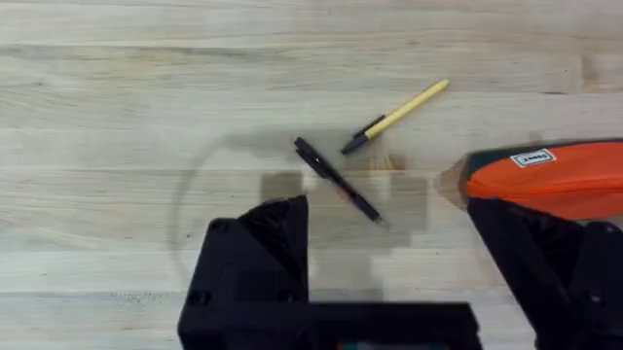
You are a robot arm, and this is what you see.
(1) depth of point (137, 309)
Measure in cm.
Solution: That's 40.3 centimetres.
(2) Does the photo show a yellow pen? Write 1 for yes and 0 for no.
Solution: 1
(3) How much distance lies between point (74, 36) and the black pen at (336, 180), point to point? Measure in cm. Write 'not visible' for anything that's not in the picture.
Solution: 33.3 centimetres or so.
